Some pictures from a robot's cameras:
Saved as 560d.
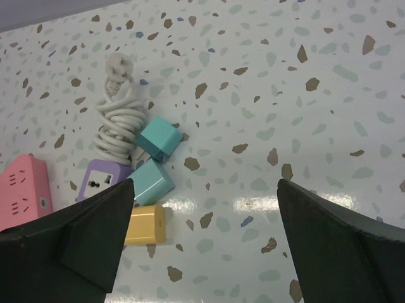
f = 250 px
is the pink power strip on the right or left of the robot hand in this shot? left
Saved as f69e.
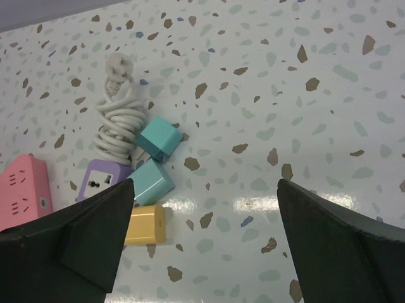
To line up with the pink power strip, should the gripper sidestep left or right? left
